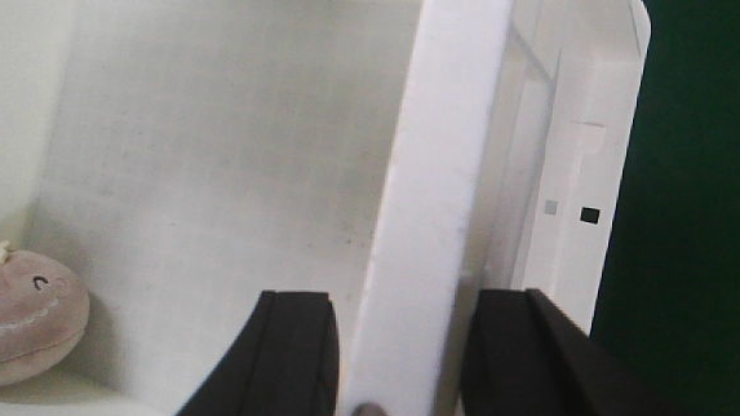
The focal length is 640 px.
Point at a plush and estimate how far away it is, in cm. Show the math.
Position in the image: (35, 296)
Opposite edges: (37, 253), (37, 374)
Size in pixels = 374 - 253 = 121 px
True size ≈ 7.3 cm
Distance from the camera = focal length * true size / size in pixels = 640 * 7.3 / 121 = 38.6 cm
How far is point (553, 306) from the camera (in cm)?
10.9
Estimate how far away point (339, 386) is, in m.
0.10
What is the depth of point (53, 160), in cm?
44.0
